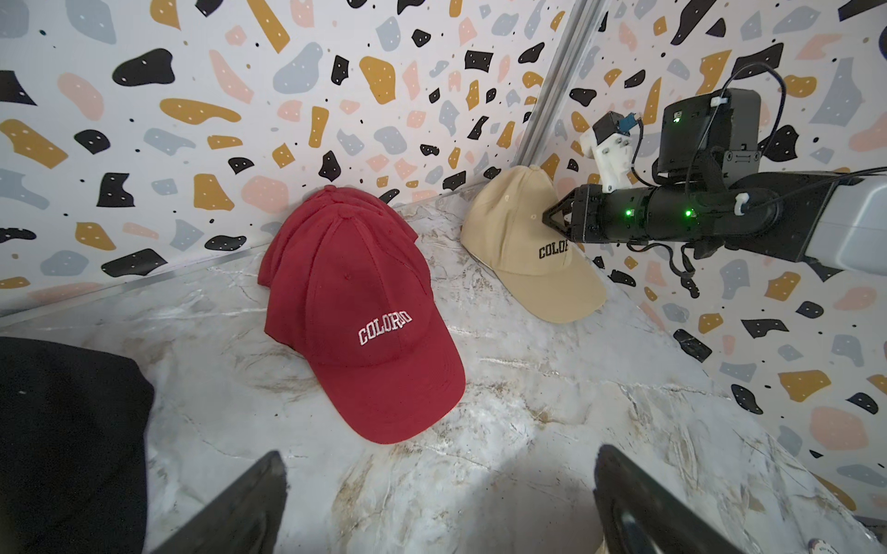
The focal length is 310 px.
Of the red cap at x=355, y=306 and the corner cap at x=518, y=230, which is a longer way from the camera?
the corner cap
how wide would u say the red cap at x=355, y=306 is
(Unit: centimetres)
17.8 cm
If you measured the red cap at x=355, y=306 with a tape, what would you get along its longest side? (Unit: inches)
10.6 in
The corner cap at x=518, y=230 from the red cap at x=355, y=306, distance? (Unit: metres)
0.271 m
